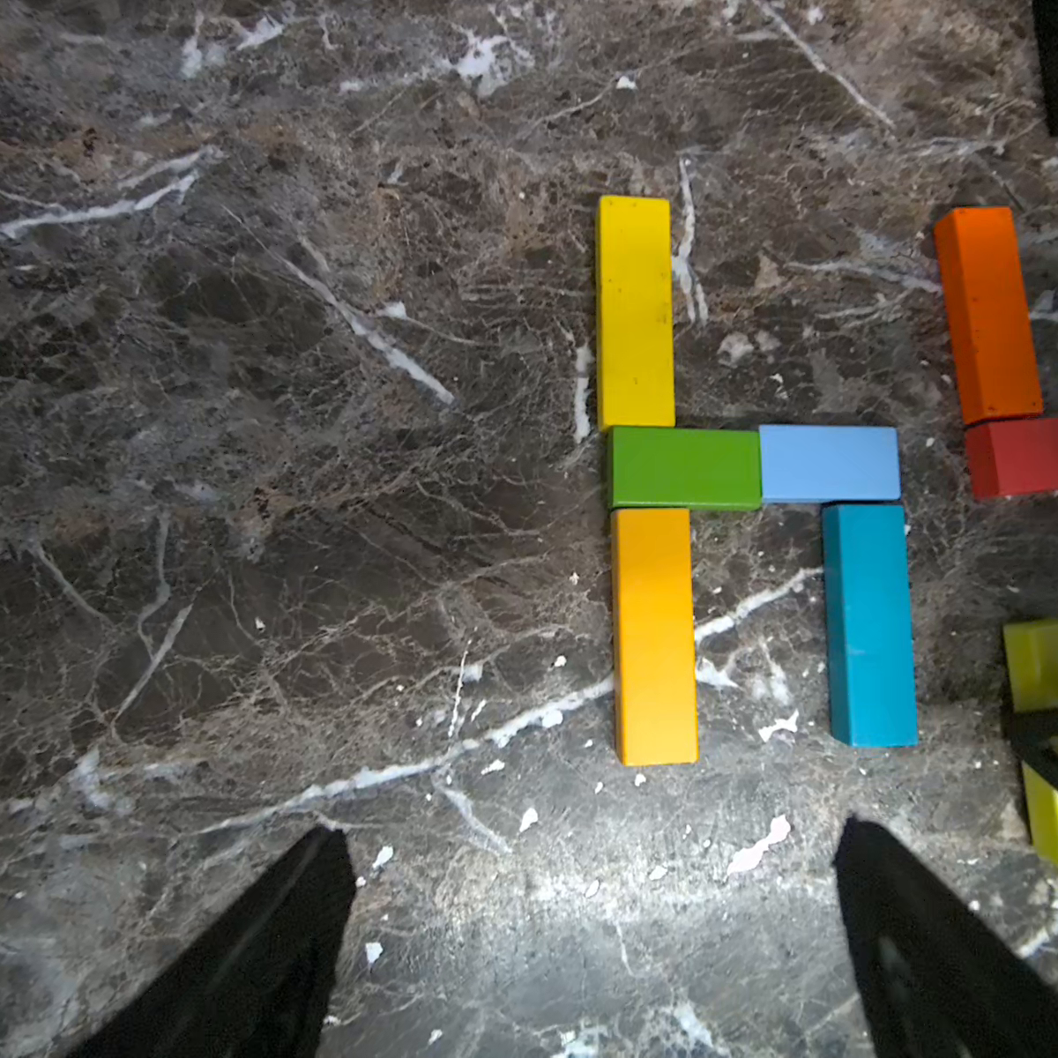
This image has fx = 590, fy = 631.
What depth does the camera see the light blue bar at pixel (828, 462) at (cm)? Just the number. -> 24
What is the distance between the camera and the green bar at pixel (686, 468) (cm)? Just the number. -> 23
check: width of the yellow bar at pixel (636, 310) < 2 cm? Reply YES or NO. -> NO
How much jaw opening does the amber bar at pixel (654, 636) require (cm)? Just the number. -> 3
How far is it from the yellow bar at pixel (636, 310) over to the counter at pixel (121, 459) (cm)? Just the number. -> 20
